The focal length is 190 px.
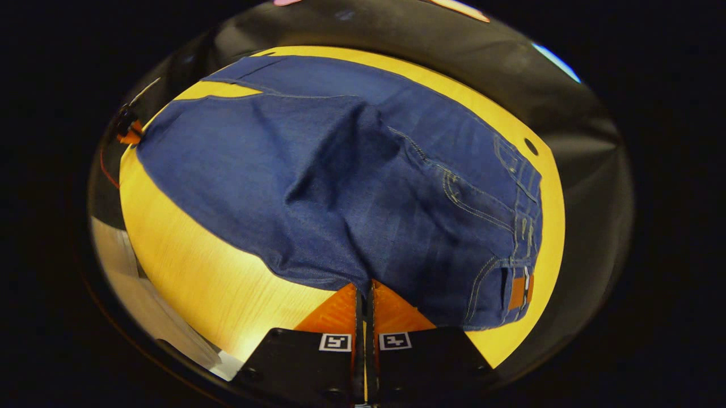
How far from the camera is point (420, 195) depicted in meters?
0.182

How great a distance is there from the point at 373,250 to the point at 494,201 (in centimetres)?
16.7

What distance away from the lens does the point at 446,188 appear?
7.24 inches

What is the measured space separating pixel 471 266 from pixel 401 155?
0.160m

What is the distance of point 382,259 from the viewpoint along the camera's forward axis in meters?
0.156

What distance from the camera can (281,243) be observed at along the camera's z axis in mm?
156

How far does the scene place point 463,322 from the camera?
0.456ft

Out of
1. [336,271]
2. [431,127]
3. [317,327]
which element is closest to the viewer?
[317,327]

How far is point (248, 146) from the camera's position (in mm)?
185

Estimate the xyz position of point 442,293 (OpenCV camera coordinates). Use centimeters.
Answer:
(7.7, 9.5, 15.0)

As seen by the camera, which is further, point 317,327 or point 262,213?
point 262,213

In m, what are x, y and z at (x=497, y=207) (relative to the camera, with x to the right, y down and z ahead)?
(0.166, -0.001, 0.184)

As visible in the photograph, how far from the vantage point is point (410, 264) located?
6.19 inches

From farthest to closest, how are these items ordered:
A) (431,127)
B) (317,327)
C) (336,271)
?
(431,127) → (336,271) → (317,327)

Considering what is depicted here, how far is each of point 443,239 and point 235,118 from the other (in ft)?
1.104

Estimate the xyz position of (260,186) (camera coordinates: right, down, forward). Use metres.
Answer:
(-0.113, -0.027, 0.174)

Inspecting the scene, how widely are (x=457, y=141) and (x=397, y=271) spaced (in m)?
0.201

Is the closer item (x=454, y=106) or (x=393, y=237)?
(x=393, y=237)

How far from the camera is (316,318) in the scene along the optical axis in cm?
8.4

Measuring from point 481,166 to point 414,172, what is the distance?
106mm

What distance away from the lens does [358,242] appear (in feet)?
0.525

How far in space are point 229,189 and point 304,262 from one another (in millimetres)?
134

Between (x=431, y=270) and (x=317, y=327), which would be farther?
(x=431, y=270)
